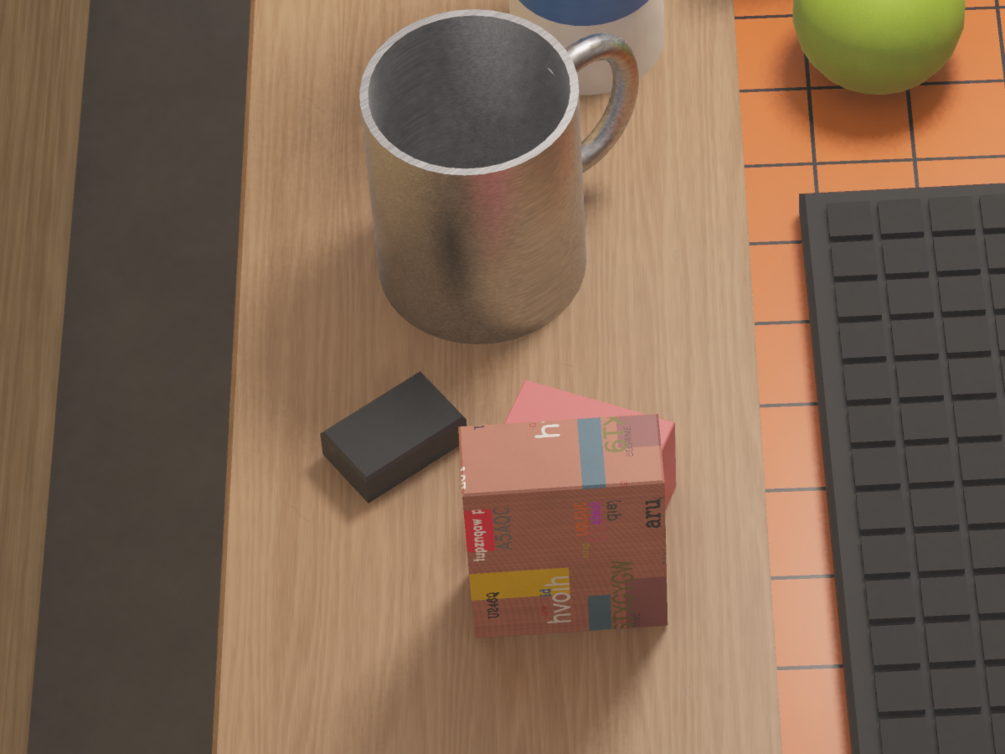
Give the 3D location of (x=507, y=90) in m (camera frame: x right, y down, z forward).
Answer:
(0.002, -0.106, 1.533)

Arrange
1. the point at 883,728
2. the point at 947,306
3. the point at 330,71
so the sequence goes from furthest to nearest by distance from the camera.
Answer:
1. the point at 330,71
2. the point at 947,306
3. the point at 883,728

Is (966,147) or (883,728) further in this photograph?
(966,147)

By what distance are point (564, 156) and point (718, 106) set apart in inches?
5.44

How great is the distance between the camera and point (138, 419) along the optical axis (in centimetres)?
268.6

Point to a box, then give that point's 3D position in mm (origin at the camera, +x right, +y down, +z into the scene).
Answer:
(564, 524), at (21, 50, 1403)

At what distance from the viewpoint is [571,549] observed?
1.414 metres

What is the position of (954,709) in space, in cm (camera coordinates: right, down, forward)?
(15.4, 11.3, 141.0)

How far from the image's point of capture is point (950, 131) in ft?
5.206

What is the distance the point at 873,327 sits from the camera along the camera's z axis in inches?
59.44

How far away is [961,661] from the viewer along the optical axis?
142.1 cm

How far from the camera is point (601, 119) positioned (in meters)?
1.554

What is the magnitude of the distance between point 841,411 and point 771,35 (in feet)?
0.643

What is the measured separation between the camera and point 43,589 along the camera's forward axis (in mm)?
2608

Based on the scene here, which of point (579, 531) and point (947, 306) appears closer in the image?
point (579, 531)

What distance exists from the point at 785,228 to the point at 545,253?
0.107 meters

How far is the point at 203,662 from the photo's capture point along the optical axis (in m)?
2.570

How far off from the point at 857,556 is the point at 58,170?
1361 mm
